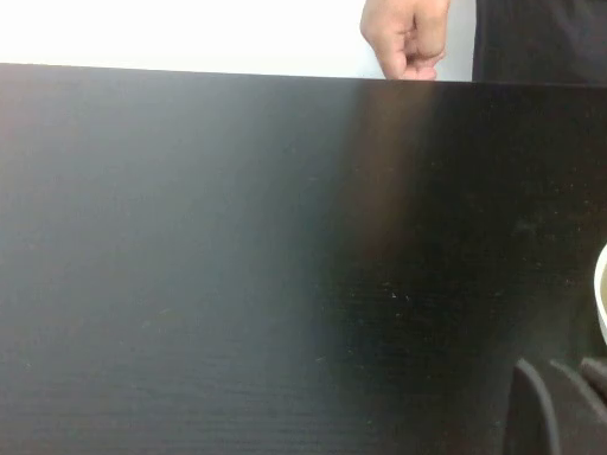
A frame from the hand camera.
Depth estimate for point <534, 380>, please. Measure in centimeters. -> approx. 10 centimeters
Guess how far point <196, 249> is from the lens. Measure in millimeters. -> approx. 412 millimeters
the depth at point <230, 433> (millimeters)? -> approx. 317 millimeters
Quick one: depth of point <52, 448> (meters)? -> approx. 0.31 meters
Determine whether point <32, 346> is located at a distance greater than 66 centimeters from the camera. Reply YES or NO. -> NO
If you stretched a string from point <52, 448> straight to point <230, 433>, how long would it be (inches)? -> approx. 3 inches
